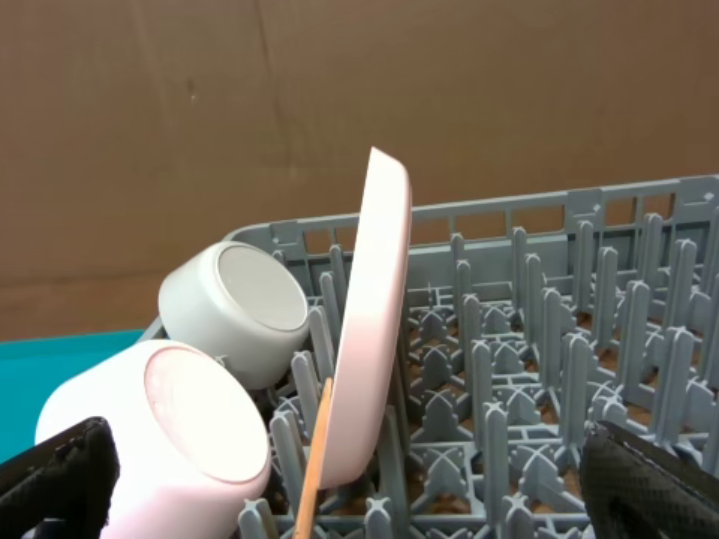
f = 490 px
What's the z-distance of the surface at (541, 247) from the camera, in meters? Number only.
0.458
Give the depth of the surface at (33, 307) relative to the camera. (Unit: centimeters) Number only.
64.7
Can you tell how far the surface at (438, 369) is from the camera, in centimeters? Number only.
37.8
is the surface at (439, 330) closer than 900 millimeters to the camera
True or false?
true
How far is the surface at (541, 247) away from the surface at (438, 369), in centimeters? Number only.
16.7
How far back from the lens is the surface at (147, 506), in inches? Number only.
7.9
